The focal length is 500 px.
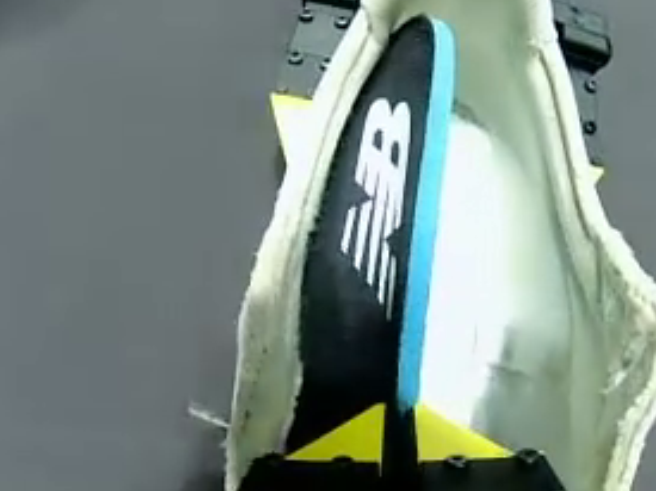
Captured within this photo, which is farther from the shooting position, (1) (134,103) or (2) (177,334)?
(1) (134,103)

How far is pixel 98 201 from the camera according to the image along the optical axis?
21.6 cm

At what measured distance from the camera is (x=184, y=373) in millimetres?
184

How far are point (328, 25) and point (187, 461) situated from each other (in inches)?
6.79

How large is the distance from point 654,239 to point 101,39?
12.34 inches

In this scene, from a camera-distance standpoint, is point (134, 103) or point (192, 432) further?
point (134, 103)

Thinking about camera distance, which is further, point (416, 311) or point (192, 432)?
point (192, 432)

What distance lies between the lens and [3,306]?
0.20 meters

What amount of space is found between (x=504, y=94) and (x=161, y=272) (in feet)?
0.48

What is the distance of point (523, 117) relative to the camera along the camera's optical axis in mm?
132

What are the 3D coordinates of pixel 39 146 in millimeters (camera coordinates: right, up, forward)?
(-154, 49, 232)

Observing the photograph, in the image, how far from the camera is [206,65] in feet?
0.80

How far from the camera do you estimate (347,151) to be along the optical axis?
0.415ft

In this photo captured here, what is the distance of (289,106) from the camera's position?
0.557ft

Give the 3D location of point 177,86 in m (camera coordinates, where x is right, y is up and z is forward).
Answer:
(-0.078, 0.079, 0.240)

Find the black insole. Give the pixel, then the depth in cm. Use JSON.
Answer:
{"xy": [370, 225], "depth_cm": 11.8}

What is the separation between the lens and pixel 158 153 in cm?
22.4

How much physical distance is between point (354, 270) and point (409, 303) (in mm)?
18

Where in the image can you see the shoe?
(545, 275)
